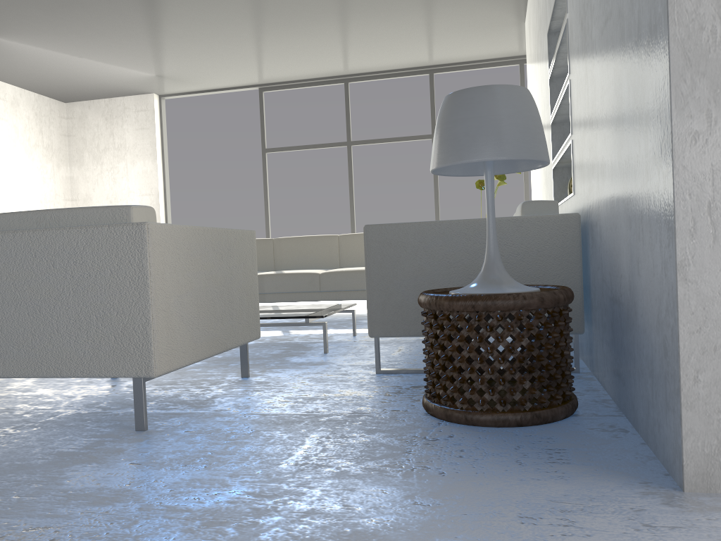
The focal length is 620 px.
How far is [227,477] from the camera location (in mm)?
1365

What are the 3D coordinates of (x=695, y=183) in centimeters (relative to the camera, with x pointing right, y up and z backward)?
(62, 16, -115)

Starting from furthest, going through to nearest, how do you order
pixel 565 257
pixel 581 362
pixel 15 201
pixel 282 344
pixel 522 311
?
pixel 15 201 → pixel 282 344 → pixel 581 362 → pixel 565 257 → pixel 522 311

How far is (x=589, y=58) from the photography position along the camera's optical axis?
207 centimetres

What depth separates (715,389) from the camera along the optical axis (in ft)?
3.80

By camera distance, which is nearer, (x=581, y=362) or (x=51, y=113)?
(x=581, y=362)

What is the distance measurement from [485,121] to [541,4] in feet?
8.62

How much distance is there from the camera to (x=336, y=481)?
4.31 ft

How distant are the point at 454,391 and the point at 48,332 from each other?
1.18 m

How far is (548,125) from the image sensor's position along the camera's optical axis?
3.68m

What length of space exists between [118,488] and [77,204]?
7.09 meters

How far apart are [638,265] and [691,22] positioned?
55cm

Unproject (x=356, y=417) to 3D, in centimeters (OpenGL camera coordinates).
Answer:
(-1, -43, -183)

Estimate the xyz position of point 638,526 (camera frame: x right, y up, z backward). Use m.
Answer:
(0.46, -0.43, -1.04)

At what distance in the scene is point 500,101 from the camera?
171 cm

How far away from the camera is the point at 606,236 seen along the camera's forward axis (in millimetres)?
1889

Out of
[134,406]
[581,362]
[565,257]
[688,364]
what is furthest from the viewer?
[581,362]

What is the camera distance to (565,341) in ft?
5.75

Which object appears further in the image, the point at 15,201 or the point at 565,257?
the point at 15,201

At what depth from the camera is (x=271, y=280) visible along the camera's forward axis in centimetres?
462

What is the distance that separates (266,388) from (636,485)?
1.39m

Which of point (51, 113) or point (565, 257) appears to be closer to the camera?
point (565, 257)

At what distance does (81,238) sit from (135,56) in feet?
16.1
